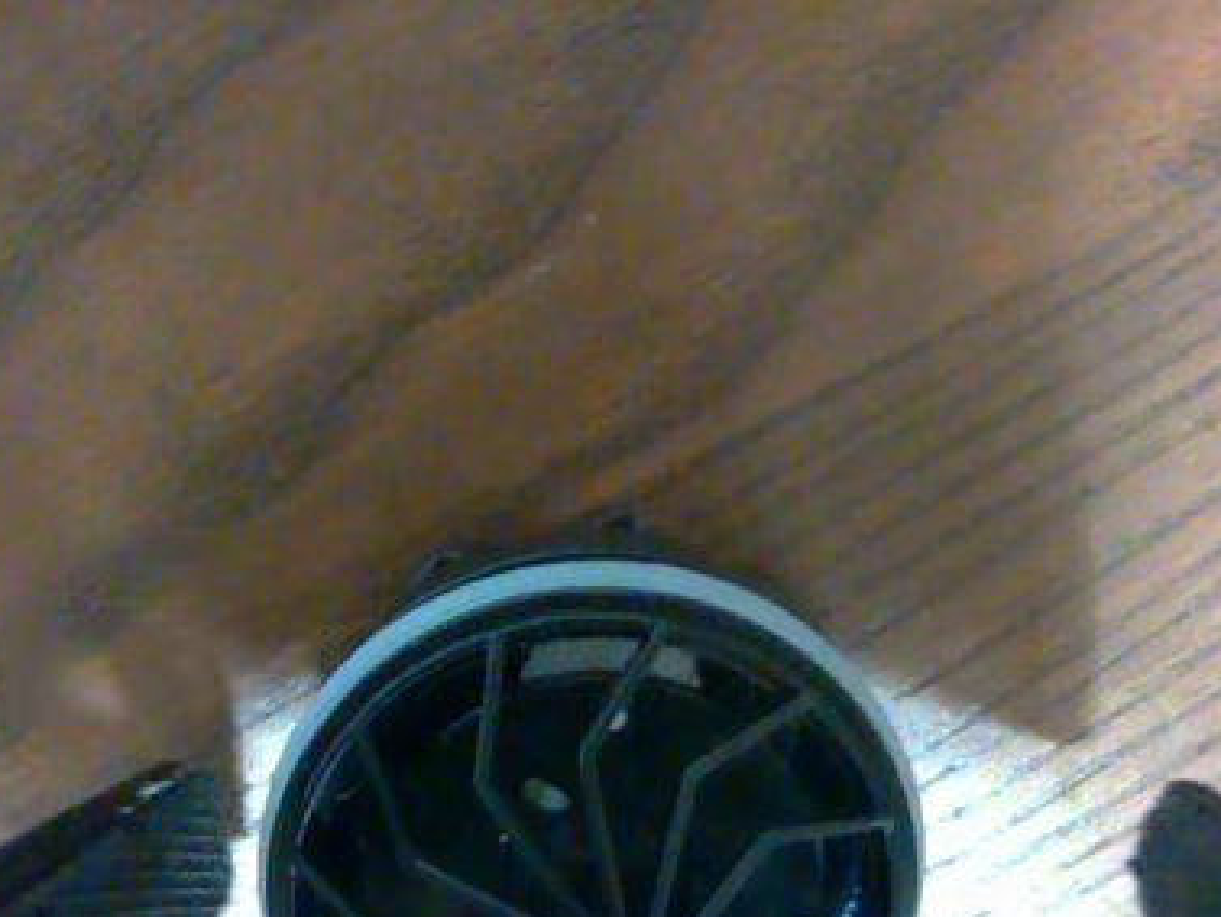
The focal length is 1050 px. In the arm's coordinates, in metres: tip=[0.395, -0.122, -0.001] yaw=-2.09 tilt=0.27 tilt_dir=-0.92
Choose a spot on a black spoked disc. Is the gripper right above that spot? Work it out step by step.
Black spoked disc: at (587, 772)
Spot straight below the gripper: (668, 861)
Error right in the image ≈ -0.008 m
Error up in the image ≈ 0.016 m
Image right, in the arm's axes = (cos(yaw), sin(yaw)) = (cos(-2.09), sin(-2.09)) = (-0.496, -0.868)
Image up, in the arm's axes = (-sin(yaw), cos(yaw)) = (0.868, -0.496)
Move = error right × image right + error up × image up = -0.008 × (-0.496, -0.868) + 0.016 × (0.868, -0.496) = (0.018, -0.001) m
Goal = tip + move = (0.395, -0.122) + (0.018, -0.001) = (0.413, -0.123) m
Distance to move = √(0.018² + (-0.001)²) = 0.018 m
Lined up (within 0.02 m)? 0.018 < 0.02, so yes
